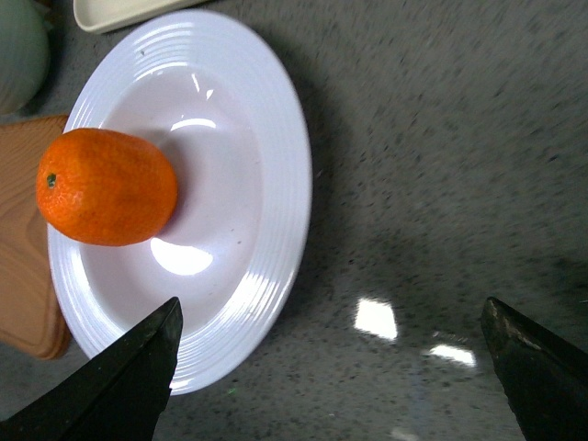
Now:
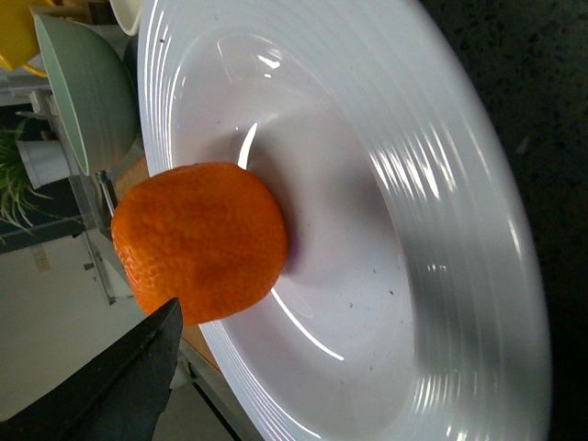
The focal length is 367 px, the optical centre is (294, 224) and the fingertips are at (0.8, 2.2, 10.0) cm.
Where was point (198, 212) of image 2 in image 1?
[133, 159]
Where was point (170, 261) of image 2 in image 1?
[105, 179]
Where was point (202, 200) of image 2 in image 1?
[137, 154]
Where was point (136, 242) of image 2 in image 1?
[83, 158]
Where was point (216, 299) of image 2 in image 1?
[120, 220]
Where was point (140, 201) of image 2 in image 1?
[92, 136]
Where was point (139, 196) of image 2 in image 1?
[91, 133]
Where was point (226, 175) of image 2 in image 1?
[152, 148]
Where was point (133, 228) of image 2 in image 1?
[83, 150]
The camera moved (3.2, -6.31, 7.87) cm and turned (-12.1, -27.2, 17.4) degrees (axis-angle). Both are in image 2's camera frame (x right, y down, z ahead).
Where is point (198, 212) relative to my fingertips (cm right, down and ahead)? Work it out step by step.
In image 1: (133, 159)
Lens distortion: small
With the camera's turn undone = (133, 159) rotated by (12.1, 27.2, -17.4) degrees = (289, 109)
Shift in y = 109 - 212 = -103 px
Pixels from centre = 109 - 224 = -115 px
Depth = (focal length * move down - pixels from centre * move ahead) / shift = (367 * (-6.31) - (-115) * 7.87) / (-103) = (-2315.77 - (-905.05)) / (-103) = -1410.72 / (-103) = 13.7 cm
Right of the camera = (x - centre x) * depth / focal length = (198 - 294) * 13.7 / 367 = -3.6 cm
Down from the camera = (y - centre y) * depth / focal length = (212 - 224) * 13.7 / 367 = -0.4 cm
From the fingertips = (right, down, depth) - fingertips = (-3.6, -0.4, 13.7) - (0.8, 2.2, 10.0) = (-4.4, -2.6, 3.7) cm
Would the fingertips close on that exact spot? no
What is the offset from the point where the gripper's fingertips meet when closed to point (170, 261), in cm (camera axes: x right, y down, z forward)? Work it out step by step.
In image 1: (105, 179)
Lens distortion: small
With the camera's turn undone = (105, 179) rotated by (12.1, 27.2, -17.4) degrees = (274, 137)
Shift in y = 137 - 261 = -124 px
Pixels from centre = 137 - 224 = -87 px
Depth = (focal length * move down - pixels from centre * move ahead) / shift = (367 * (-6.31) - (-87) * 7.87) / (-124) = (-2315.77 - (-684.69)) / (-124) = -1631.08 / (-124) = 13.2 cm
Right of the camera = (x - centre x) * depth / focal length = (170 - 294) * 13.2 / 367 = -4.5 cm
Down from the camera = (y - centre y) * depth / focal length = (261 - 224) * 13.2 / 367 = 1.3 cm
From the fingertips = (right, down, depth) - fingertips = (-4.5, 1.3, 13.2) - (0.8, 2.2, 10.0) = (-5.3, -0.9, 3.2) cm
Would the fingertips close on that exact spot? no
